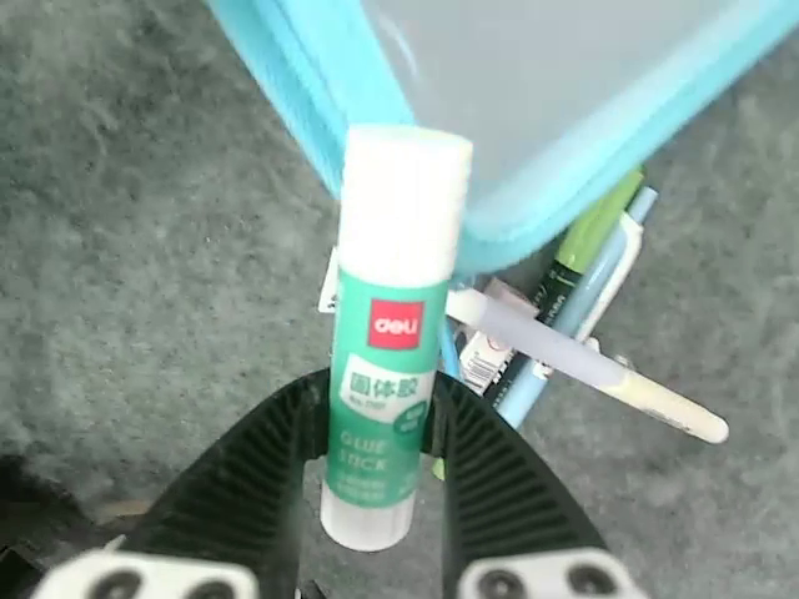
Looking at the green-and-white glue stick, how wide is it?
Roughly 2.1 centimetres.
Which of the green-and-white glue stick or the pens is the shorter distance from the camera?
The green-and-white glue stick.
